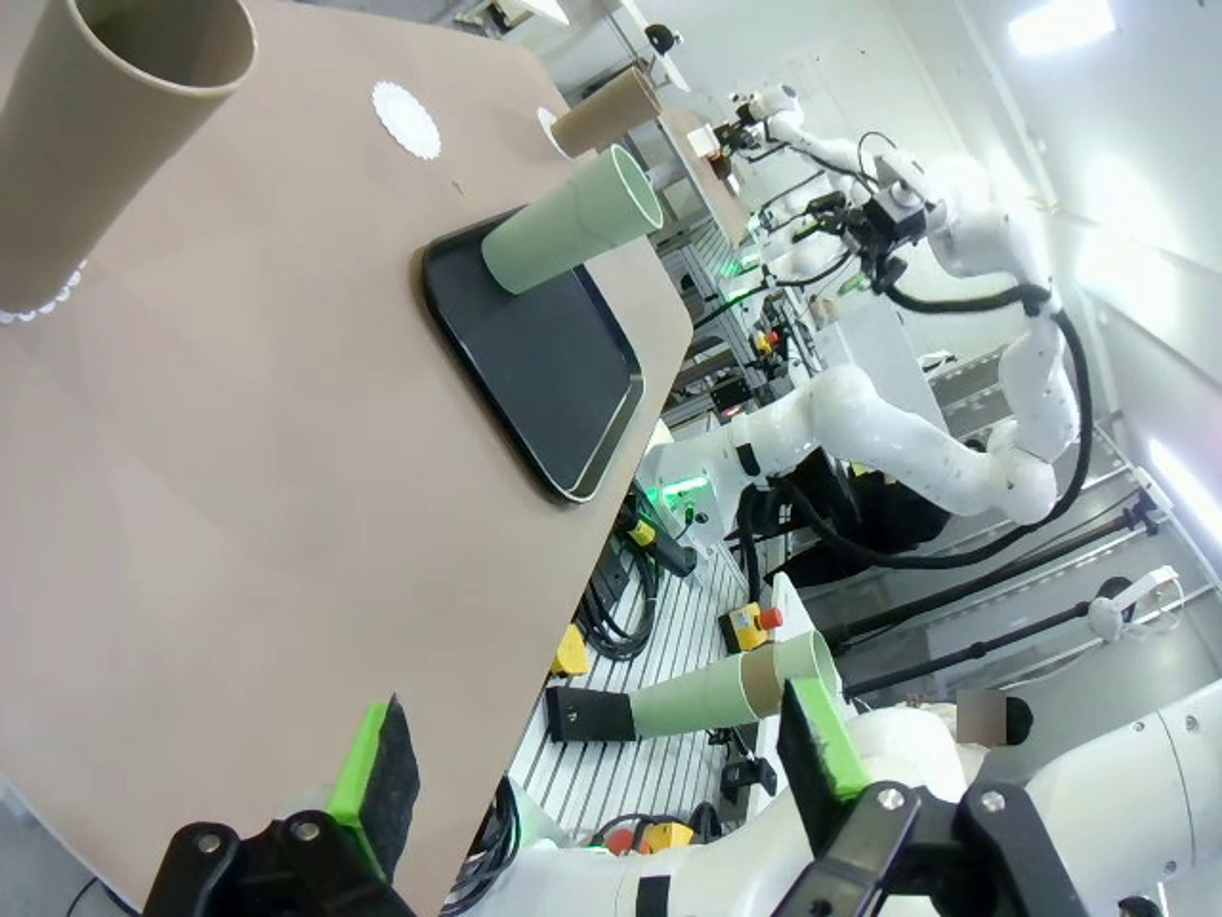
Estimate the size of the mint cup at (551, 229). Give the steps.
Actual size ≈ 17.2 cm
Opposite edges: (485, 263), (649, 181)
Size in the image = √((649 − 485)² + (263 − 181)²) = 183 px
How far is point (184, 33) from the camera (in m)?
0.20
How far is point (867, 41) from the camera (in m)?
4.18
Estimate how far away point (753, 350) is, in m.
2.47
